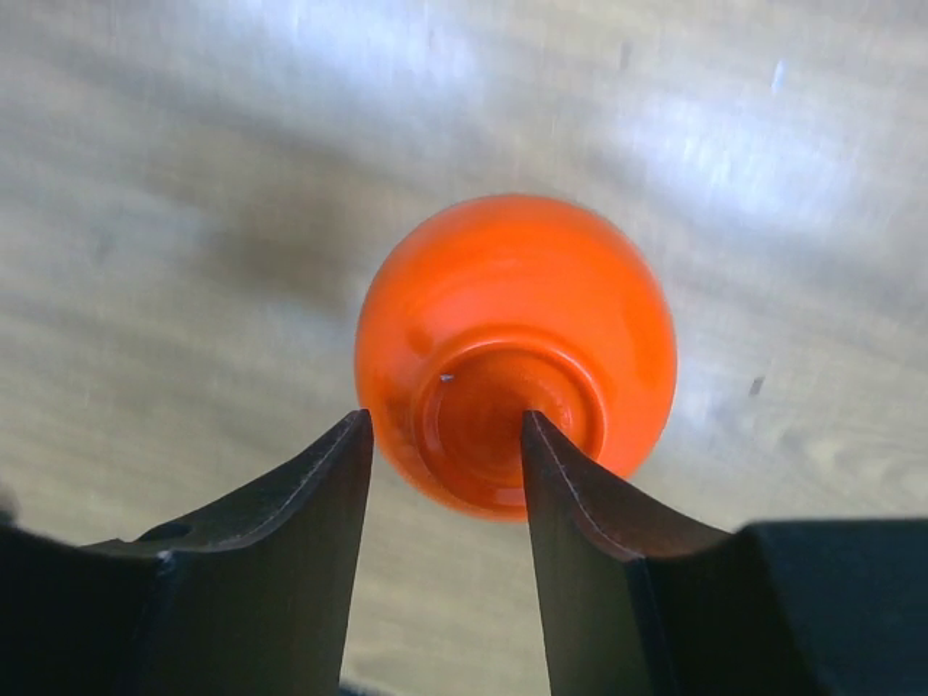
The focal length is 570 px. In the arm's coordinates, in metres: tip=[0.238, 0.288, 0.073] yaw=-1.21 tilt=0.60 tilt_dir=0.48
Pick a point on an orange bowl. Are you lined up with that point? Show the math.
Orange bowl: pixel (516, 350)
Spot straight below the gripper: (444, 426)
Offset right in the picture ≈ 0.018 m
Offset up in the picture ≈ 0.020 m
Picture right, in the arm's axes = (cos(yaw), sin(yaw)) = (cos(-1.21), sin(-1.21)) = (0.353, -0.936)
Picture up, in the arm's axes = (-sin(yaw), cos(yaw)) = (0.936, 0.353)
Move = offset right × picture right + offset up × picture up = 0.018 × (0.353, -0.936) + 0.020 × (0.936, 0.353) = (0.025, -0.010) m
Goal = tip + move = (0.238, 0.288) + (0.025, -0.010) = (0.263, 0.278) m
Length of the move = √(0.025² + (-0.010)²) = 0.027 m
Lined up (within 0.02 m)? 0.027 ≥ 0.02, so no
